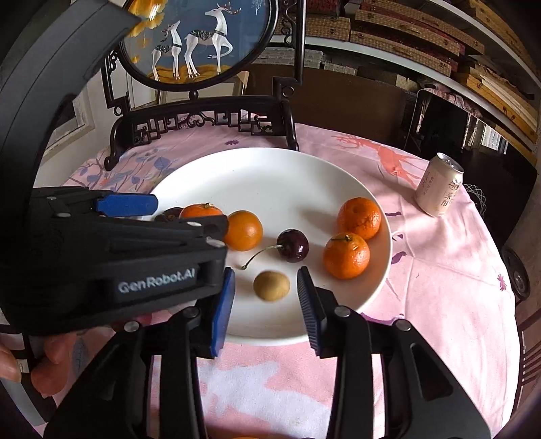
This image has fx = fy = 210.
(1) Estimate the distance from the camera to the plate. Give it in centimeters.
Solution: 28.0cm
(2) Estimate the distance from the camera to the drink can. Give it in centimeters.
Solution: 22.3cm
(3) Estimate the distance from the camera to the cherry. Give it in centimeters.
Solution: 17.3cm
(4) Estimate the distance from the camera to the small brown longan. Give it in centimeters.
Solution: 14.7cm
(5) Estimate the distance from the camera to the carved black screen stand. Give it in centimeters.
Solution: 36.7cm
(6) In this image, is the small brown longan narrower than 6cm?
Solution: Yes
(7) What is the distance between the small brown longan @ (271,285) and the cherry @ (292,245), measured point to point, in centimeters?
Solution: 4.1cm
